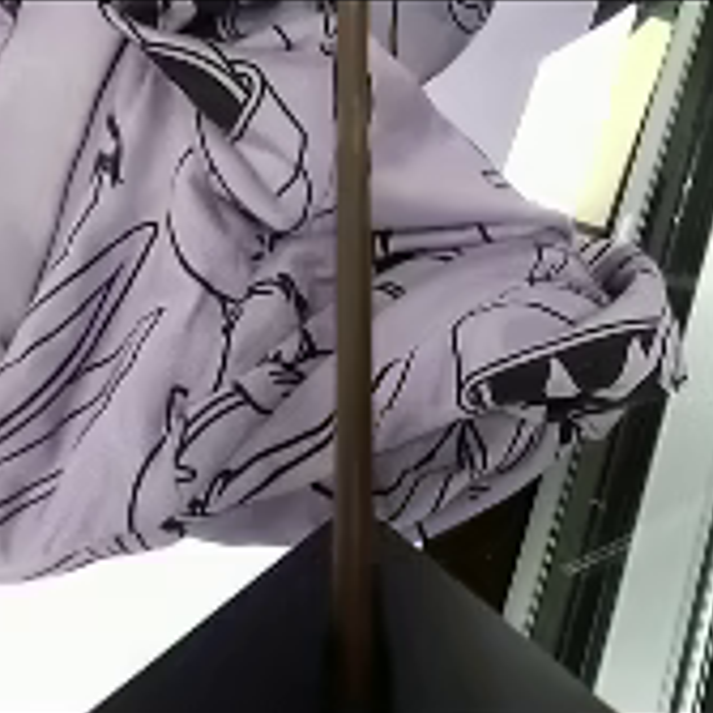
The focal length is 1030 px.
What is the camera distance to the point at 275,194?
1.289ft

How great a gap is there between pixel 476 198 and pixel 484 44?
11.9cm

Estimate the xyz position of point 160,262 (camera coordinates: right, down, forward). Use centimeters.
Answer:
(-7.6, -3.7, 39.8)

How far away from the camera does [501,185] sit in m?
0.40

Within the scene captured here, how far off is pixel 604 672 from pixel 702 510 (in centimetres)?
7.7

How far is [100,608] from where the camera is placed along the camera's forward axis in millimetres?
383

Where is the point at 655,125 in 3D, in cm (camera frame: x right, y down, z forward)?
(13.7, -10.6, 47.5)

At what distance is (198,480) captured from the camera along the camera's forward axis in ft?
1.22

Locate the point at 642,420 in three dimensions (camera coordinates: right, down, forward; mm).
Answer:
(118, 26, 424)

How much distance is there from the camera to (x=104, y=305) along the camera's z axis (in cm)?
39.8

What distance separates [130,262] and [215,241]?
0.04 meters

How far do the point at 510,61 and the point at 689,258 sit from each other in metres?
0.12

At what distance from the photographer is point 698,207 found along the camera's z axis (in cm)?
46.2

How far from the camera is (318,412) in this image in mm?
374

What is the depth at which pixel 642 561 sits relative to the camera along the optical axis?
40.4 cm

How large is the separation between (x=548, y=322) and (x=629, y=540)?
0.10 meters

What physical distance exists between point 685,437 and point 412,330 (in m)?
0.13

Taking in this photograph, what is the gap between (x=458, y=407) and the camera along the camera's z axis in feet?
1.20
